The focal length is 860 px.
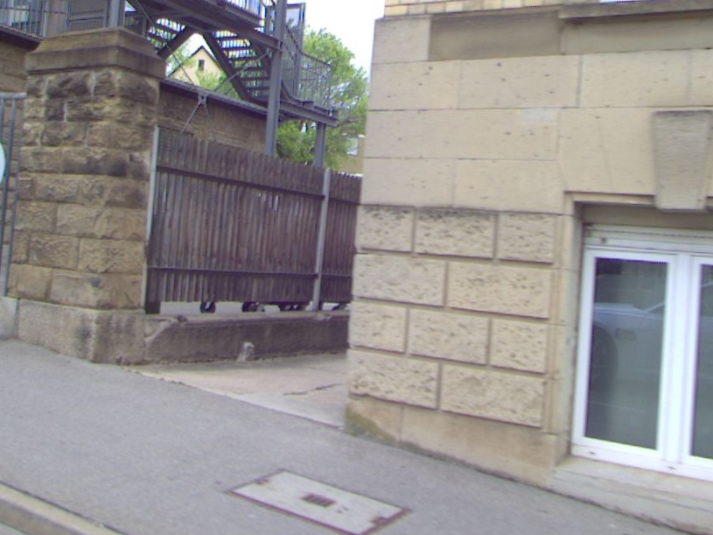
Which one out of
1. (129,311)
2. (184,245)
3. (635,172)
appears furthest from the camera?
(184,245)

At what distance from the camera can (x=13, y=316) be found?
739 centimetres

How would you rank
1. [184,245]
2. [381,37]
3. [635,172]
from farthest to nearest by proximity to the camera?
[184,245]
[381,37]
[635,172]

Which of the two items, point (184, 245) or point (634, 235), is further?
point (184, 245)

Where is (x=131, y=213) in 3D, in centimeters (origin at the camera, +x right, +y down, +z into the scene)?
(-190, -45, 721)

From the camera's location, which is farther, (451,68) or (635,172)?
(451,68)

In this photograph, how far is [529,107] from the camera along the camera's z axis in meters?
5.22

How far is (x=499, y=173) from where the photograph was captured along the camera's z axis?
530cm

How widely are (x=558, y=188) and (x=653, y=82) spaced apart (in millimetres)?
782

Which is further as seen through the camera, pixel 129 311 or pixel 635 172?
pixel 129 311

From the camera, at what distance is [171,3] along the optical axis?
1662 centimetres

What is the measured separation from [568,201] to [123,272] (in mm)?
3805

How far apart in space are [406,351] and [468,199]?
1016 millimetres

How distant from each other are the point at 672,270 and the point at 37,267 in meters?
5.10

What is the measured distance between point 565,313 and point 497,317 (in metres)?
0.41

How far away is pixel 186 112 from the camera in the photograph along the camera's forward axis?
1814 cm

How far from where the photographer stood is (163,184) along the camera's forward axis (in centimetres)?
768

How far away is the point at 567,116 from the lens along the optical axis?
16.7 feet

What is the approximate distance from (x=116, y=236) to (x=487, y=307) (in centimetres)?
333

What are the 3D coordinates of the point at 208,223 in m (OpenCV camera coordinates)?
(-1.44, -0.42, 8.32)

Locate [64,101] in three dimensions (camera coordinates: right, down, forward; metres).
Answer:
(-2.49, -1.36, 7.21)

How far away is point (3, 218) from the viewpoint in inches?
566

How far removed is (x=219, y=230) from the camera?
8434 mm
